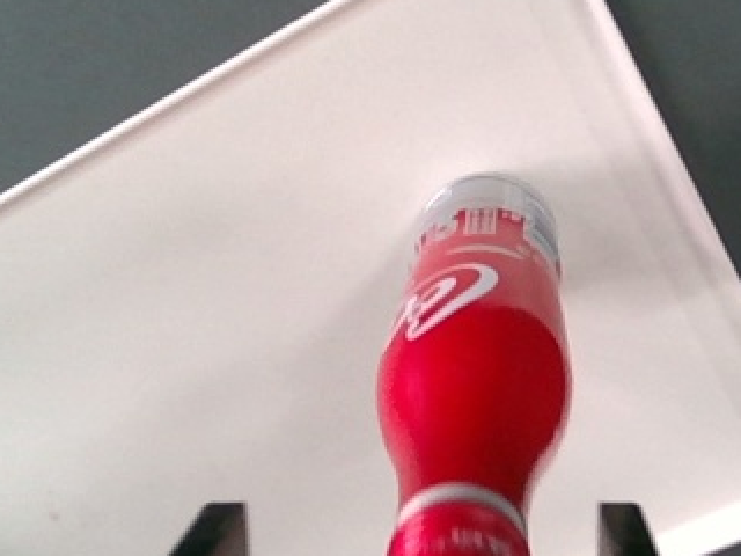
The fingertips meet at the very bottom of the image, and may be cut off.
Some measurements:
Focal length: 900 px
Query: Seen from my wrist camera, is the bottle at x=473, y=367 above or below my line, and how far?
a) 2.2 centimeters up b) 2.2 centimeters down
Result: a) 2.2 centimeters up
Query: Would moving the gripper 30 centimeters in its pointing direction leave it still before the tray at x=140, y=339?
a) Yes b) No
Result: b) No
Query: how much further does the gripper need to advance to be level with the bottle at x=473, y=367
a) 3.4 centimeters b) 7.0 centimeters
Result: a) 3.4 centimeters
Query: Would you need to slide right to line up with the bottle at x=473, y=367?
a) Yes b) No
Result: a) Yes
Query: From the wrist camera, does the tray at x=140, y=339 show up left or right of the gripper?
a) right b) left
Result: b) left
